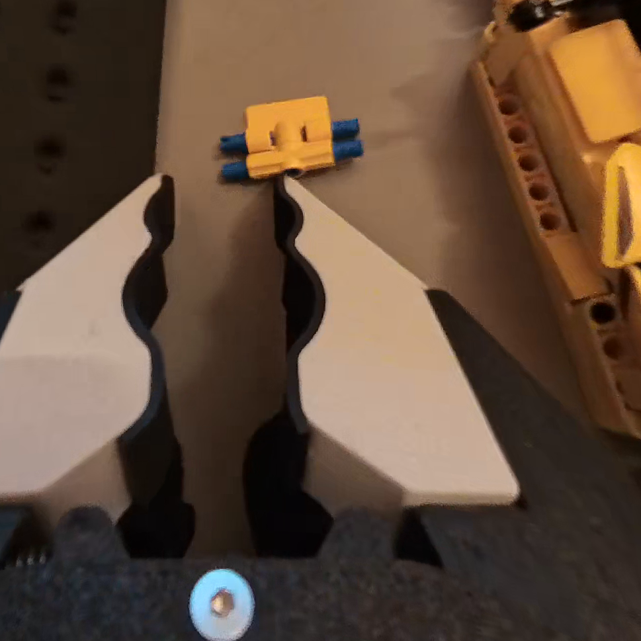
Camera distance of the point at (421, 102)?

152 millimeters

Work out which of the point at (629, 315) and the point at (279, 389) is closer to the camera.

the point at (629, 315)

Given 100 millimeters, is the point at (192, 518) nearer the camera than that?

no

Estimate the distance between the camera and the point at (43, 218).

132 millimeters

Looking at this photo, what's the depth of the point at (278, 458)?

150 millimeters

i need the depth for the point at (219, 215)

152 millimeters

In the actual world, the point at (421, 102) is how far from the point at (278, 458)?

107 millimeters

